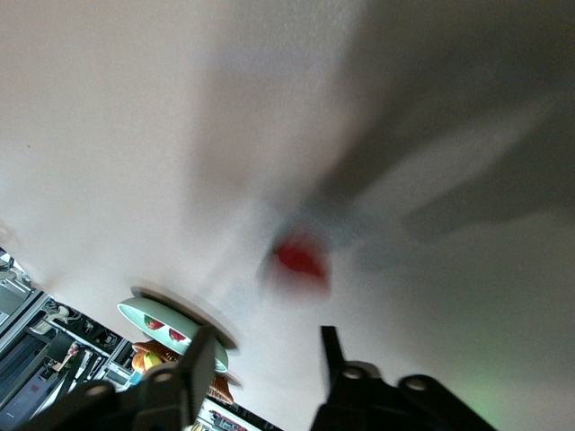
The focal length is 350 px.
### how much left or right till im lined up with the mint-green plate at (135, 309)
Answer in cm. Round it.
Left by 20 centimeters.

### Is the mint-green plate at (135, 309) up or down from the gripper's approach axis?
Down.

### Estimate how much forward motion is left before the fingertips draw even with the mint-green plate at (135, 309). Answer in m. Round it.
0.31 meters.

